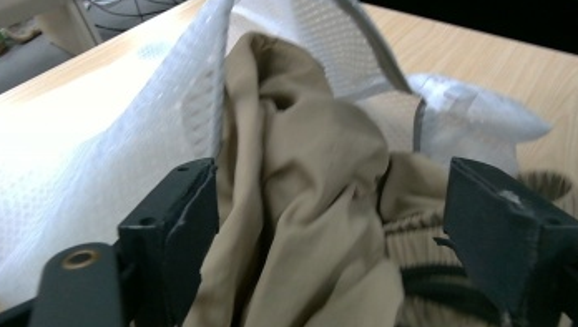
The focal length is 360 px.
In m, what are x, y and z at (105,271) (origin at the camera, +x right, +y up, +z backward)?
(-0.031, -0.018, -0.063)

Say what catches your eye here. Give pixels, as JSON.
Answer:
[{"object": "tan garment", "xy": [309, 206]}]

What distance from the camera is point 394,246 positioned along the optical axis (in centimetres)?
23.3

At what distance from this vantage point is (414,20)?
46.2cm

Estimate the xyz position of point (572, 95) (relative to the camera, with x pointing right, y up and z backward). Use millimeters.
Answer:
(290, 70, -353)

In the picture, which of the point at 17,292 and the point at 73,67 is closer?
the point at 17,292

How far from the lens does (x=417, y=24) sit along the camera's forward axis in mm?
457

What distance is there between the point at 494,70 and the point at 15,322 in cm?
44.0

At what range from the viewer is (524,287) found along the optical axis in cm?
6.8

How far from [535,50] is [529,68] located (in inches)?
1.66

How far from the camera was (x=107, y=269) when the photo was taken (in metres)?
0.06

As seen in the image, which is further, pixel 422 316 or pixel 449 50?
pixel 449 50

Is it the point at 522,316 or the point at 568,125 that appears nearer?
the point at 522,316

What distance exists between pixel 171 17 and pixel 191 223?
20.63 inches

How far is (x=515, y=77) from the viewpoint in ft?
1.23

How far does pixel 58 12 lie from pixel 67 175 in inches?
60.77

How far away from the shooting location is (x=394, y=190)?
0.25 metres

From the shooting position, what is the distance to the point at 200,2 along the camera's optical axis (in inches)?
21.98
